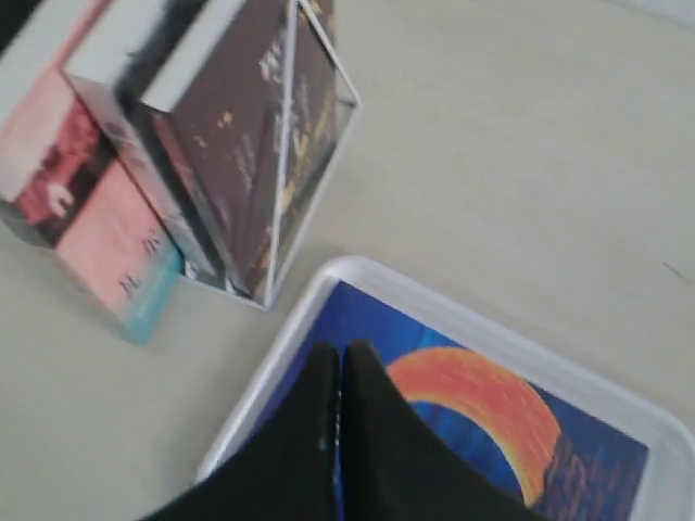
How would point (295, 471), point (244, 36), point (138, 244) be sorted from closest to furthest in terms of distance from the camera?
point (295, 471), point (244, 36), point (138, 244)

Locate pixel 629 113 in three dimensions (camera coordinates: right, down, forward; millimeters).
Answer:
(235, -103, 449)

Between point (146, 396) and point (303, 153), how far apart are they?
0.189 metres

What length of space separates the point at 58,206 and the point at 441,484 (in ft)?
0.707

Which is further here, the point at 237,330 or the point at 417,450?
the point at 237,330

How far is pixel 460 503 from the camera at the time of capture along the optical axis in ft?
0.206

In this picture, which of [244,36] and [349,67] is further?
[349,67]

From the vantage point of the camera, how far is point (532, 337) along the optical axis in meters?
0.364

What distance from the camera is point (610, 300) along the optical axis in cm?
37.5

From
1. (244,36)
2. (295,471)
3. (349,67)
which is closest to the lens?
(295,471)

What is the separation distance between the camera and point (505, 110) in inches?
17.80

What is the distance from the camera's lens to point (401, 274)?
0.386m

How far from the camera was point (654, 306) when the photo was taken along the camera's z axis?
1.223 ft

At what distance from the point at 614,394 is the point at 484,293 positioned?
0.100 meters

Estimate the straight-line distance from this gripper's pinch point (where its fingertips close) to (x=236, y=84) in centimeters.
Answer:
15.8

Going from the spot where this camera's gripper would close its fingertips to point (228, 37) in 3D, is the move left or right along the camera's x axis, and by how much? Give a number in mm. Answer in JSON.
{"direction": "left", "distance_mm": 46}

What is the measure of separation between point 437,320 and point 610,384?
115mm

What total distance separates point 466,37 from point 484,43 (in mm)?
18

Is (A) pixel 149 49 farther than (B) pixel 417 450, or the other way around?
(A) pixel 149 49

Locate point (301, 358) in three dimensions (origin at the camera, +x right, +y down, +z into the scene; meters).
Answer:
(-0.029, 0.080, 0.354)

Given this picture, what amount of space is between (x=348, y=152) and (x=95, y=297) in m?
0.223

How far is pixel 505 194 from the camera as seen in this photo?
0.415 m

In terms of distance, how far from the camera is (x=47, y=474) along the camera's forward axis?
0.331 m

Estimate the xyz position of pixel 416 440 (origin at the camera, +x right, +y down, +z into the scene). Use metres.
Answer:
(0.010, 0.030, 0.079)

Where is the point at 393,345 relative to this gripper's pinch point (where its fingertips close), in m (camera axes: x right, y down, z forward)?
(0.032, 0.040, 0.237)

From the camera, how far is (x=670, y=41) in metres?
0.483

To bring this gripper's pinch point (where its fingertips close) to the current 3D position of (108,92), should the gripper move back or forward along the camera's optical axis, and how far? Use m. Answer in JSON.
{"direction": "forward", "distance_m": 0.084}
